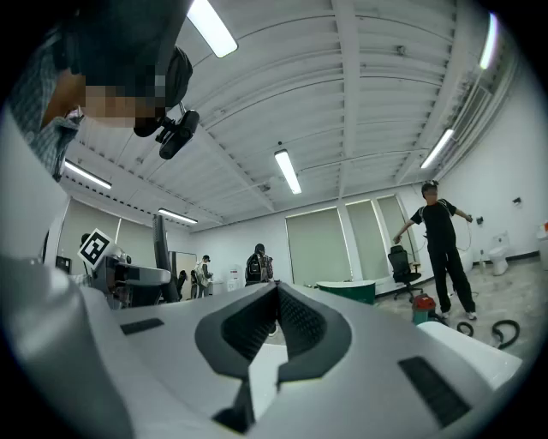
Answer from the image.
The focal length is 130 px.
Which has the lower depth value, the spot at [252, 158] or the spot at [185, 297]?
Going with the spot at [252, 158].
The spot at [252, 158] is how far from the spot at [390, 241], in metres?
The distance is about 3.71m.
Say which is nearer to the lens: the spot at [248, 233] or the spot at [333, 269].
That's the spot at [333, 269].
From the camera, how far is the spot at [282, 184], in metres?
Roughly 2.91m.
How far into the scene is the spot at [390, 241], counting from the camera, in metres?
I'd say 2.60m.
